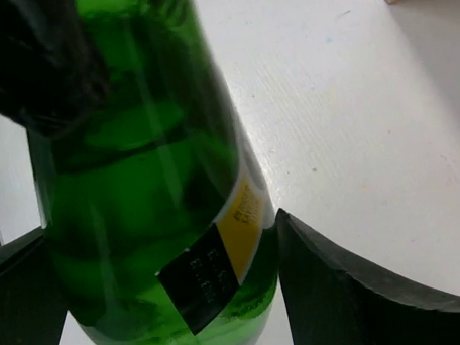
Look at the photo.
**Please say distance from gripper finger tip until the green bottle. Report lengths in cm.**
7.2

